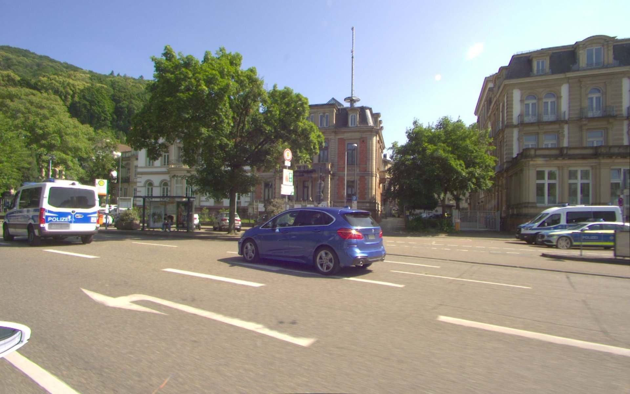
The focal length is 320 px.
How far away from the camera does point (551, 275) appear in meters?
8.42

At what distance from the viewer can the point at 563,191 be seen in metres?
26.5

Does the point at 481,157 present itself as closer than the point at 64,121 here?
Yes

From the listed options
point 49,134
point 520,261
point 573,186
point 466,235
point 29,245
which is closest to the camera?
point 520,261

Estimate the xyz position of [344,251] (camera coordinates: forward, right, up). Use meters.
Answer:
(7.03, 0.63, -1.02)

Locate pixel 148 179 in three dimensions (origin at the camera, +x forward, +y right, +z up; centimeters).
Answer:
(4416, -2293, 309)

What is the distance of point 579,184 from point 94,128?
240ft

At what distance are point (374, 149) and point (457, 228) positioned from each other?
12.5m

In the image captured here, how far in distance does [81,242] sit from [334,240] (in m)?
12.1

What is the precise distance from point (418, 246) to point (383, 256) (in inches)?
361

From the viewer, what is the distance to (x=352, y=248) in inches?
275

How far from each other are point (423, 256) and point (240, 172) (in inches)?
432

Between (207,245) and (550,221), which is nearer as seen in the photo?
(207,245)

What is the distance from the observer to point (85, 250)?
35.3 feet

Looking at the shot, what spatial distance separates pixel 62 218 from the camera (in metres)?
11.8

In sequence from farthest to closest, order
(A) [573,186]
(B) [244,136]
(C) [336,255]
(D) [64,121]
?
(D) [64,121] > (A) [573,186] > (B) [244,136] > (C) [336,255]

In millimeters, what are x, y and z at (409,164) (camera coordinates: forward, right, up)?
(28182, 8242, 3285)

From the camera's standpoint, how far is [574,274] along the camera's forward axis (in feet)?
29.7

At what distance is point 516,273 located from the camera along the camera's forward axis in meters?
8.71

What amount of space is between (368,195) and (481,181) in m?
11.9

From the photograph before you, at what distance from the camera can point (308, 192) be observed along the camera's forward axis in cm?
3807

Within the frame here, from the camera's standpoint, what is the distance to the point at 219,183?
61.8ft

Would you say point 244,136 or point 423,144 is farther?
point 423,144
